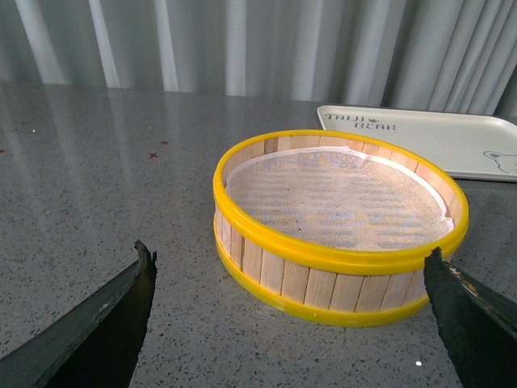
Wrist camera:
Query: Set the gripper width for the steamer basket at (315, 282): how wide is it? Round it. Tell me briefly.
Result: 18 centimeters wide.
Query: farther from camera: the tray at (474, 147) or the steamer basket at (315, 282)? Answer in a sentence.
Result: The tray is further away.
